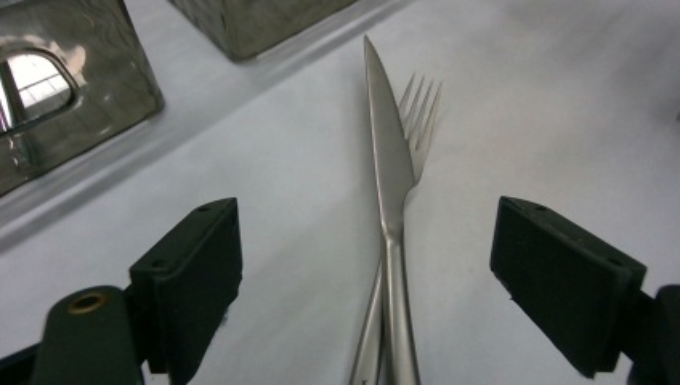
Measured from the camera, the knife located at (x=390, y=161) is 18 cm away.
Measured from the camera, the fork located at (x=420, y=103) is 22 cm away.
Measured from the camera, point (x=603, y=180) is 21 cm away.
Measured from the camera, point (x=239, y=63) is 21 cm away.
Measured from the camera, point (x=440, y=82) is 23 cm away.
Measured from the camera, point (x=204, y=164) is 18 cm away.
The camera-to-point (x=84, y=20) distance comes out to 13 cm.
